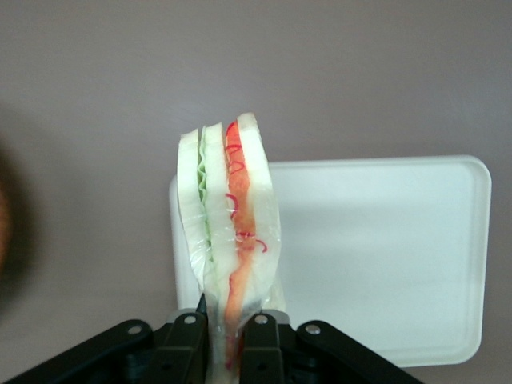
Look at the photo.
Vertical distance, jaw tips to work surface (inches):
8.2
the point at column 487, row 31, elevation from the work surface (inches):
0.0
